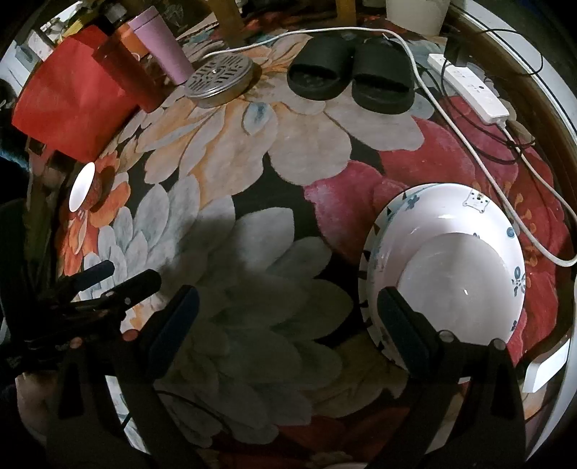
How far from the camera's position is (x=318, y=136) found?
0.901 ft

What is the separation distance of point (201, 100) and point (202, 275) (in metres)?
0.293

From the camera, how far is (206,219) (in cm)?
27.4

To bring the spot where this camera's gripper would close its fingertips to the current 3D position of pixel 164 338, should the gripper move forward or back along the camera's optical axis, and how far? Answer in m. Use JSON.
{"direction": "back", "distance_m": 0.057}

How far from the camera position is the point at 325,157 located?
0.264 metres

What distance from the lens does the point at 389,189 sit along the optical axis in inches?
9.30

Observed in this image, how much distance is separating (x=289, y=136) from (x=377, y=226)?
17.2cm

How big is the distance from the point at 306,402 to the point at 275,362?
0.194 feet

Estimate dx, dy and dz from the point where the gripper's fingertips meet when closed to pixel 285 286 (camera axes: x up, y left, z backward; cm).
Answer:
(-2.4, 0.1, -10.2)

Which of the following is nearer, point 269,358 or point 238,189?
point 269,358

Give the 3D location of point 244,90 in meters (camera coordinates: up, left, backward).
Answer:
(0.246, 0.072, -0.333)

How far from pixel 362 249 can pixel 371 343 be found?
0.335 feet

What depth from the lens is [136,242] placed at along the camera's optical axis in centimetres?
29.3

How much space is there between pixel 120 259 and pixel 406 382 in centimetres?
43.5

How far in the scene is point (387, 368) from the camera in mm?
180

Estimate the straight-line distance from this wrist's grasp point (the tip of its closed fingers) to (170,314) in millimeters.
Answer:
69

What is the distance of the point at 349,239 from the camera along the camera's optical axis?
9.11 inches

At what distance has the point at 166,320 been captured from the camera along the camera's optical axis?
78 millimetres

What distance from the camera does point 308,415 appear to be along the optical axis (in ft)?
0.579

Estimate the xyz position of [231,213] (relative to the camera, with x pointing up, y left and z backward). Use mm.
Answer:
(20, 66, -268)

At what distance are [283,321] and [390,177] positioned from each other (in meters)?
0.206

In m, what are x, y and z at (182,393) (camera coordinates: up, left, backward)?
(-0.220, 0.138, -0.214)

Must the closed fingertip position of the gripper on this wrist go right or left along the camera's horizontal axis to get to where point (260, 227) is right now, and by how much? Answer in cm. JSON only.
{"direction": "left", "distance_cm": 3.0}

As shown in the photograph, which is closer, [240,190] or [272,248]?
[272,248]

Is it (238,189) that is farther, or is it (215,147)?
(215,147)
